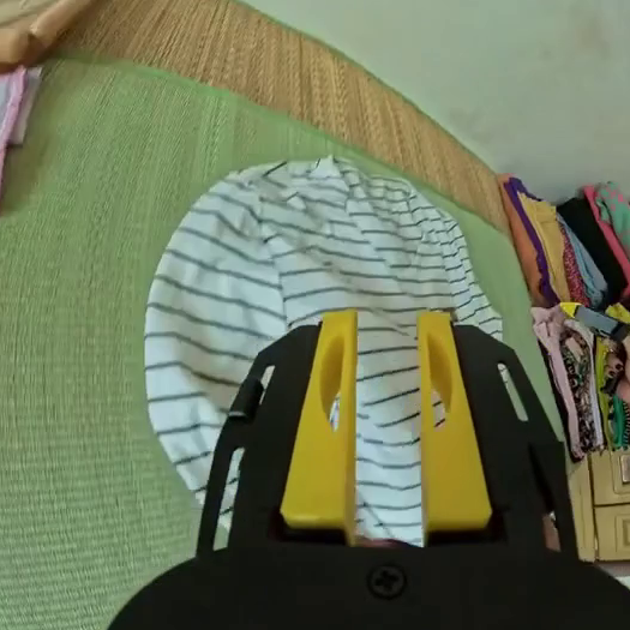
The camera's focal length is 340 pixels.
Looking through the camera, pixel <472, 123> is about 92.0 centimeters away.
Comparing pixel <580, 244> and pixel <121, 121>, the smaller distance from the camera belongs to pixel <121, 121>.
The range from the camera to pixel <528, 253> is 96.3 centimeters.
